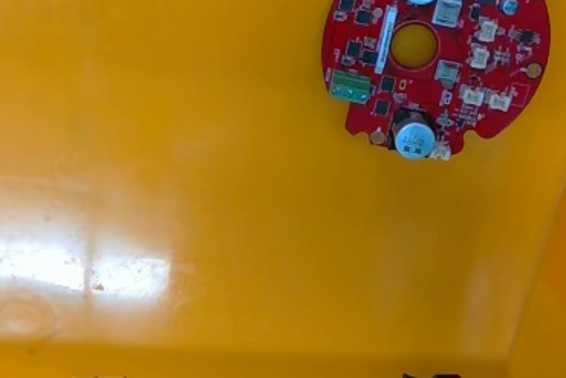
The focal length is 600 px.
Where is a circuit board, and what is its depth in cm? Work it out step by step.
Pixel: (490, 46)
Edge pixels: (324, 28), (545, 65)
Size in pixels = sqrt((545 - 324)^2 + (65 - 28)^2) = 224 px
True size: about 9.1 cm
Depth = focal length * true size / size in pixels = 600 * 9.1 / 224 = 24.4 cm
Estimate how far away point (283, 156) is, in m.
0.270
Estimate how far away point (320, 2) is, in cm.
24.5
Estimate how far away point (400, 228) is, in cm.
28.7
